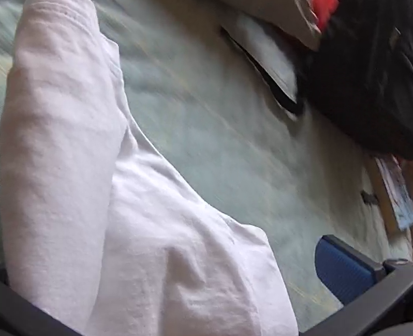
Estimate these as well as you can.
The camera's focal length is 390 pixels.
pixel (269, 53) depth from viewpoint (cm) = 63.2
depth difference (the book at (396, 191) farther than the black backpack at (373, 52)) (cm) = 30.8
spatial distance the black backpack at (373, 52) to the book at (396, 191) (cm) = 45.5
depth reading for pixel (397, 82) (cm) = 63.9
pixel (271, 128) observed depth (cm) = 54.1
